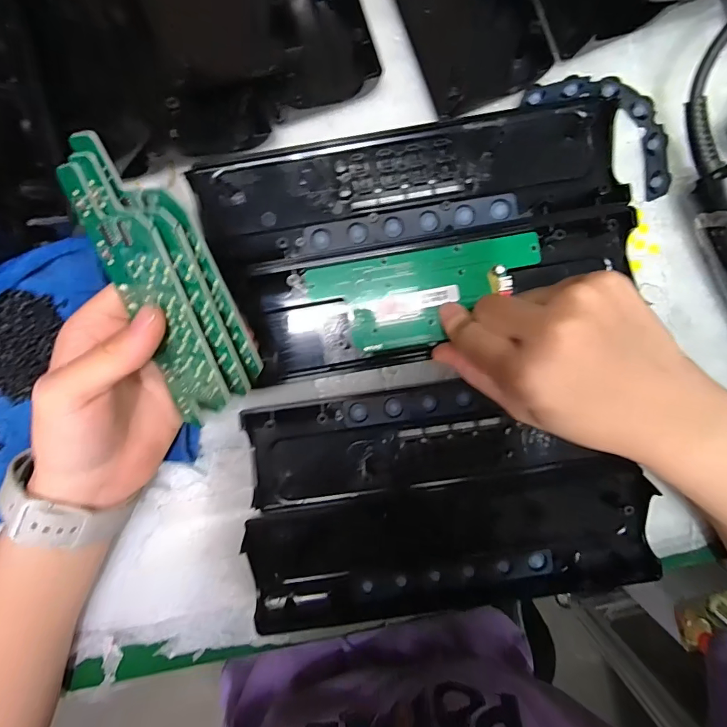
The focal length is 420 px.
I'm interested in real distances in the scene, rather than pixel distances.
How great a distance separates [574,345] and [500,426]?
97 mm

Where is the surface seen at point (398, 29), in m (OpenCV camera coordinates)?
(0.021, -0.198, 0.248)

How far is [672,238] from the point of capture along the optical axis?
0.256 meters

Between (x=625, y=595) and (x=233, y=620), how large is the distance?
3.570ft

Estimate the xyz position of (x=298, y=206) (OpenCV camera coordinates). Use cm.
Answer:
(-3.9, -9.5, 25.2)

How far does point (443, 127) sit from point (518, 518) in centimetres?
24.4

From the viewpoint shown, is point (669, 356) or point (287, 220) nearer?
point (669, 356)

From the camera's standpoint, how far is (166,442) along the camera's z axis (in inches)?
9.35

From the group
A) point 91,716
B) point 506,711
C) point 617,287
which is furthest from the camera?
point 91,716

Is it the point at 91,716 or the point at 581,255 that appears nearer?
the point at 581,255

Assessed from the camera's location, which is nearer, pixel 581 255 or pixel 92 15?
pixel 92 15

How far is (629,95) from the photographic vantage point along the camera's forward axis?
0.243m

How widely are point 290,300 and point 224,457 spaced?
109 mm

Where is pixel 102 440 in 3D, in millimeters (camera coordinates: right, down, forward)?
(-125, 37, 201)

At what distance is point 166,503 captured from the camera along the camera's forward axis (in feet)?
0.855

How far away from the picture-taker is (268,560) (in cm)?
26.3

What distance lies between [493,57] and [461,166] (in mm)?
63

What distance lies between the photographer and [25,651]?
0.230 meters

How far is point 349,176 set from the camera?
250 mm

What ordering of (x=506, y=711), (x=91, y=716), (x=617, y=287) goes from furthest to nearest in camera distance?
(x=91, y=716) > (x=506, y=711) > (x=617, y=287)

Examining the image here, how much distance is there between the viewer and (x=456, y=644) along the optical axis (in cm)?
37.6

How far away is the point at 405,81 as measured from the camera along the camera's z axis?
0.828 ft

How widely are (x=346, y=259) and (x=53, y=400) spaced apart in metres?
0.163
